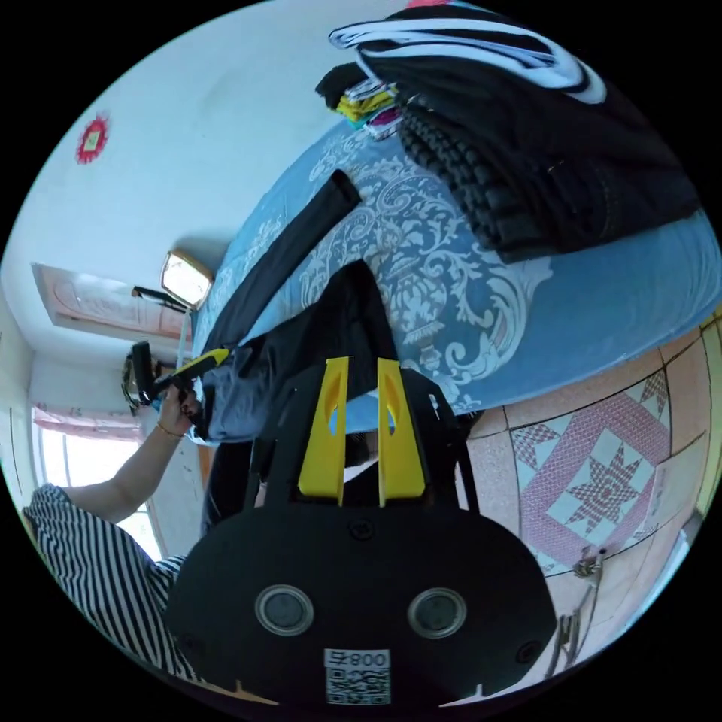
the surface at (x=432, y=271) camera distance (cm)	19.8
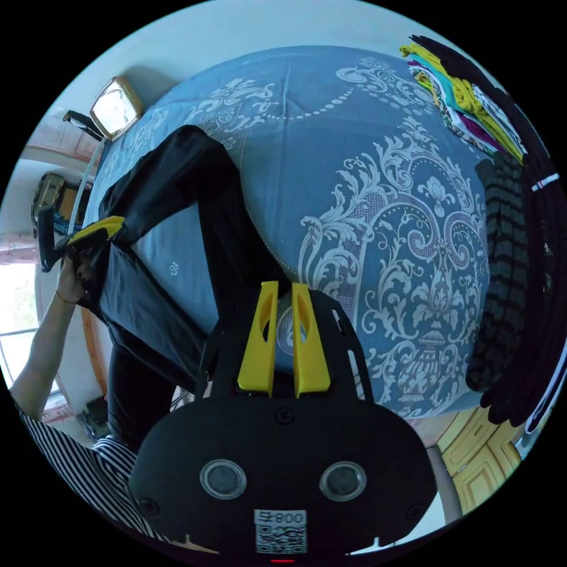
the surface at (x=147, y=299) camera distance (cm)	25.0
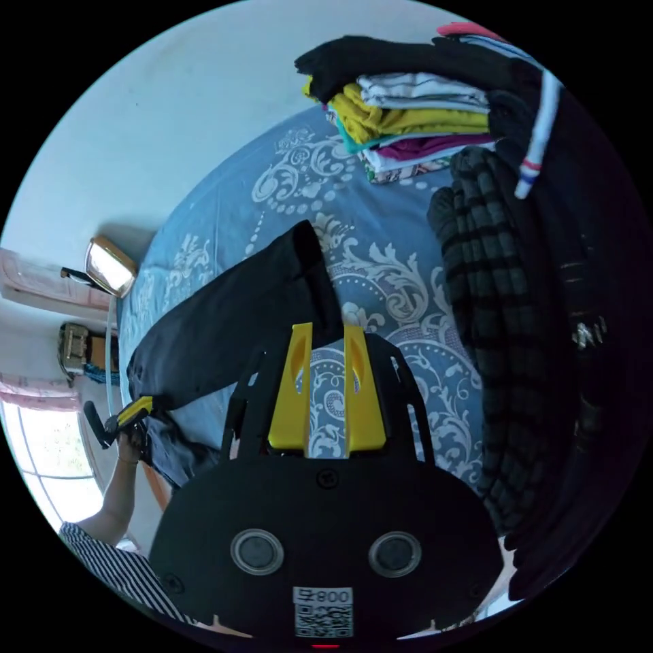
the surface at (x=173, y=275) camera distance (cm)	41.5
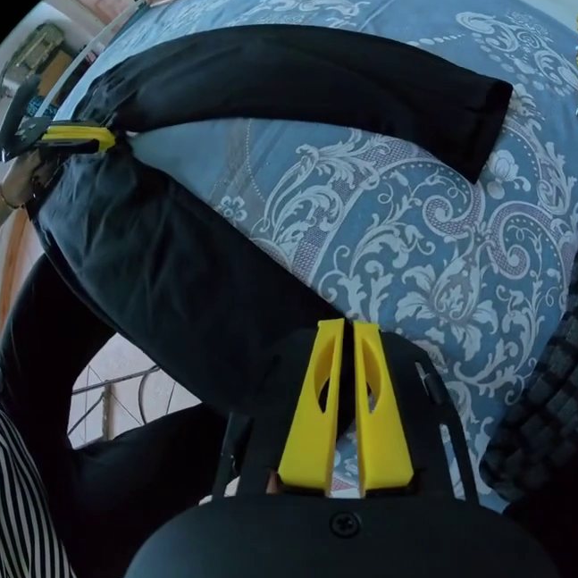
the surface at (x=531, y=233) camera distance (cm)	15.2
